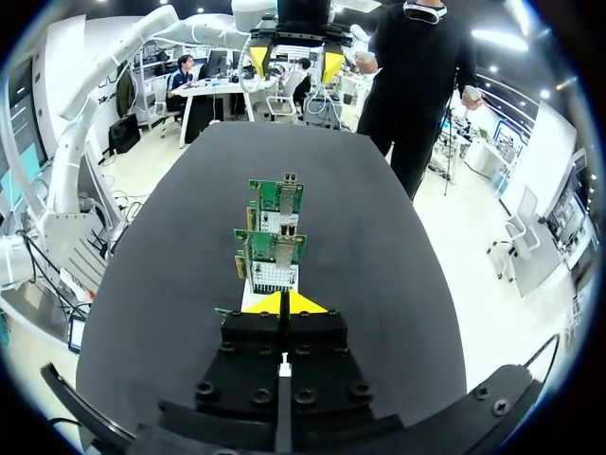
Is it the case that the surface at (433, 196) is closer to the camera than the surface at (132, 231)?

no

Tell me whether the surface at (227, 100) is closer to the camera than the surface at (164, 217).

no

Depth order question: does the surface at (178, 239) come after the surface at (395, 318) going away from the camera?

yes

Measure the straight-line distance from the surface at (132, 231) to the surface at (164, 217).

8.5 cm

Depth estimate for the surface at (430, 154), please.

79.5 cm

